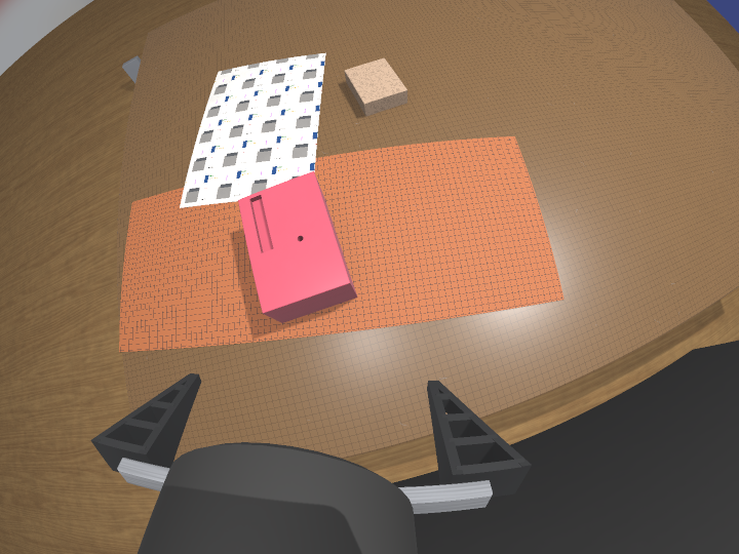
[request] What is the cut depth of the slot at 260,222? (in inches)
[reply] Roughly 0.3 inches
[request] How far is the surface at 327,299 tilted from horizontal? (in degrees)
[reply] Roughly 90°
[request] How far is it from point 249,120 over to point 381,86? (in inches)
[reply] Roughly 8.4 inches
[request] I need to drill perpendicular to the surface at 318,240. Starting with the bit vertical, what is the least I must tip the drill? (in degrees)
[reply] Roughly 0°
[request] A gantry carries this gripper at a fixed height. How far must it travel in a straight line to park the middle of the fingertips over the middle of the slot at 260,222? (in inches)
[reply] Roughly 8.0 inches
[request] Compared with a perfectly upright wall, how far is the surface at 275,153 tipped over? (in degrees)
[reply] Roughly 90°
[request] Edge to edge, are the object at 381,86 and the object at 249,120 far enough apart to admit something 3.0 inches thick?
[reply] No
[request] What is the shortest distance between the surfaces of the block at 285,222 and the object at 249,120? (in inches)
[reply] Roughly 0.4 inches
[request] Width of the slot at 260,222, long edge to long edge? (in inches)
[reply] Roughly 0.6 inches
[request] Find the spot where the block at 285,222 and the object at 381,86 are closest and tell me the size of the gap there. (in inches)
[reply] Roughly 5.8 inches
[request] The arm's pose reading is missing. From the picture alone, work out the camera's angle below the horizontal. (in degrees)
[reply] Roughly 73°
